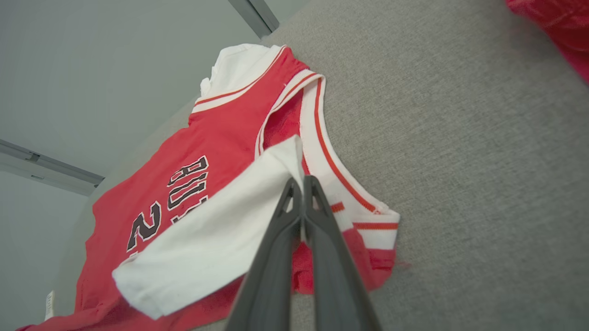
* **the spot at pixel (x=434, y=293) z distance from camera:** 0.109 metres
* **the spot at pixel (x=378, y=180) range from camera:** 0.143 metres
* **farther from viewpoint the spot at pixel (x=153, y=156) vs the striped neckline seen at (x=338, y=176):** the spot at pixel (x=153, y=156)
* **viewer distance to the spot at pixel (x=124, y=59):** 0.657 metres
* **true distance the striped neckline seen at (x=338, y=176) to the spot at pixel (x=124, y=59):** 0.800 metres
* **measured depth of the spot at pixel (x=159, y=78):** 0.720 metres
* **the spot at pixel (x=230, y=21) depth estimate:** 0.620 metres
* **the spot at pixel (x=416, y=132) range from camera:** 0.142 metres
